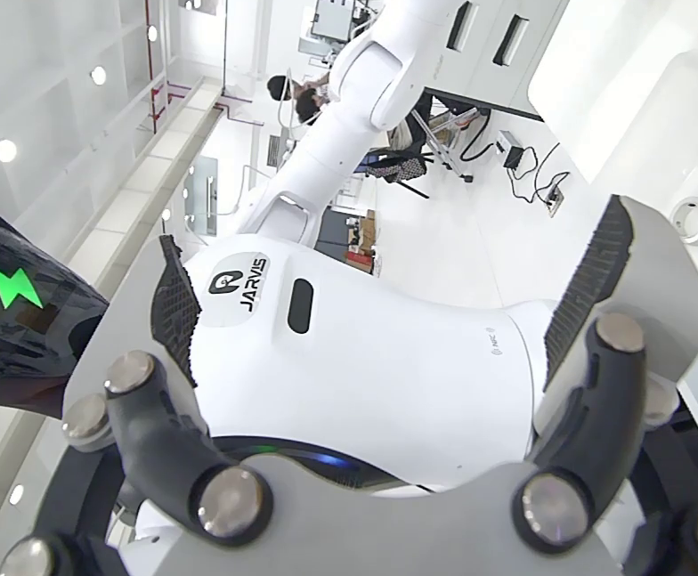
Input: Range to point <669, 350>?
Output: 2.9 in
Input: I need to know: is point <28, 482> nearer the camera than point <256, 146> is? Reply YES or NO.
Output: YES
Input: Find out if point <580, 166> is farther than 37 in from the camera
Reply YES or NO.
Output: NO
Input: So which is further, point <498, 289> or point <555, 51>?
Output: point <498, 289>
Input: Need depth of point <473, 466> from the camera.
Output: 17.3 in
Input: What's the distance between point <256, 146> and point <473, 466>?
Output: 231.0 in
